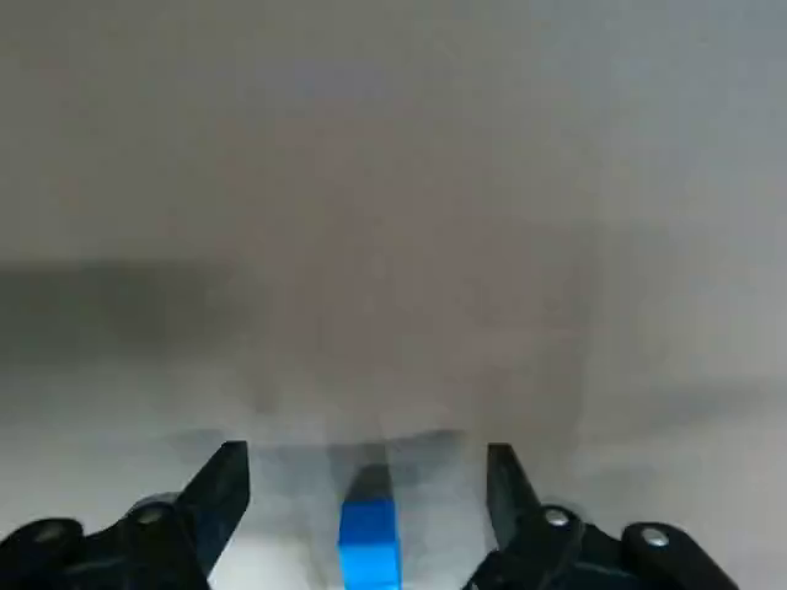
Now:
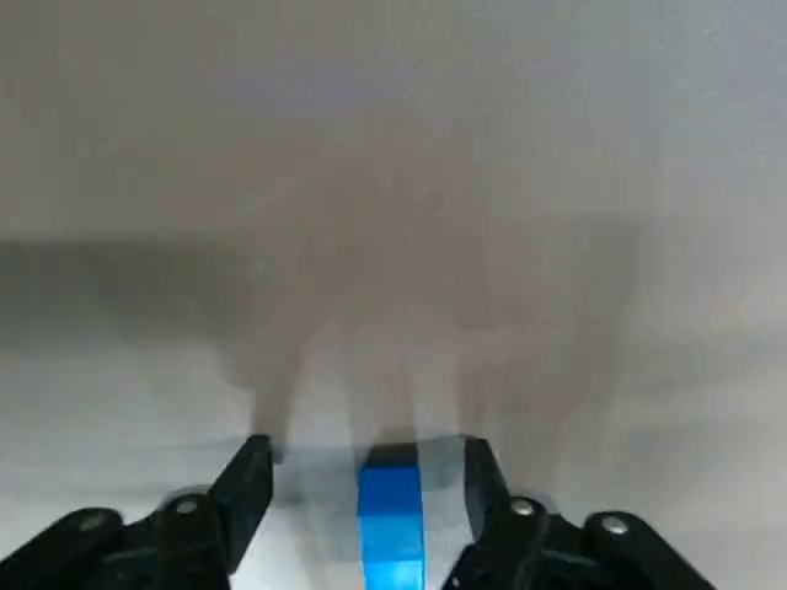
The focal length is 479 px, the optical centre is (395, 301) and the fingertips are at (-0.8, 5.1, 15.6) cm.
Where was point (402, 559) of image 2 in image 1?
[380, 584]
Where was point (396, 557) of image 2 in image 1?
[374, 583]
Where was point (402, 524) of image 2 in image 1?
[379, 553]
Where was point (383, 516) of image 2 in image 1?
[361, 546]
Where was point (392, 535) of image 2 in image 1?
[370, 564]
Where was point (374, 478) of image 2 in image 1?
[353, 511]
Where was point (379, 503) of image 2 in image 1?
[357, 534]
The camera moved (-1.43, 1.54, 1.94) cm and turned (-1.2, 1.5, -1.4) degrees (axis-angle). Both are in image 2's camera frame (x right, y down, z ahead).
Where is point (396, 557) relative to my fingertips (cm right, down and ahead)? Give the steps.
In image 1: (374, 583)
Lens distortion: small
With the camera's turn undone = (374, 583) rotated by (1.2, -1.5, 1.4) degrees = (355, 569)
Parallax in x = 355 − 396 = -41 px
Pixels from centre = 355 − 395 = -40 px
Depth = (focal length × move right − pixels from centre × move ahead) ÷ parallax = (479 × (-1.43) − (-40) × 1.94) ÷ (-41) = (-684.97 − (-77.6)) ÷ (-41) = -607.37 ÷ (-41) = 14.8 cm
Right of the camera = (x − centre x) × depth ÷ focal length = (396 − 395) × 14.8 ÷ 479 = 0.0 cm
Down from the camera = (y − centre y) × depth ÷ focal length = (557 − 301) × 14.8 ÷ 479 = 7.9 cm
From the fingertips = (right, down, depth) − fingertips = (0.0, 7.9, 14.8) − (-0.8, 5.1, 15.6) = (0.8, 2.8, -0.8) cm
If I closed now, would that point be between the fingertips? no
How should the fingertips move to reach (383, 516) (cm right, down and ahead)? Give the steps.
In image 1: (361, 546)
Lens distortion: small
With the camera's turn undone = (361, 546) rotated by (1.2, -1.5, 1.4) degrees = (343, 533)
Parallax in x = 343 − 383 = -40 px
Pixels from centre = 343 − 395 = -52 px
Depth = (focal length × move right − pixels from centre × move ahead) ÷ parallax = (479 × (-1.43) − (-52) × 1.94) ÷ (-40) = (-684.97 − (-100.88)) ÷ (-40) = -584.09 ÷ (-40) = 14.6 cm
Right of the camera = (x − centre x) × depth ÷ focal length = (383 − 395) × 14.6 ÷ 479 = -0.4 cm
Down from the camera = (y − centre y) × depth ÷ focal length = (516 − 301) × 14.6 ÷ 479 = 6.6 cm
From the fingertips = (right, down, depth) − fingertips = (-0.4, 6.6, 14.6) − (-0.8, 5.1, 15.6) = (0.4, 1.5, -1.0) cm
If I closed now, would that point be between the fingertips? maybe
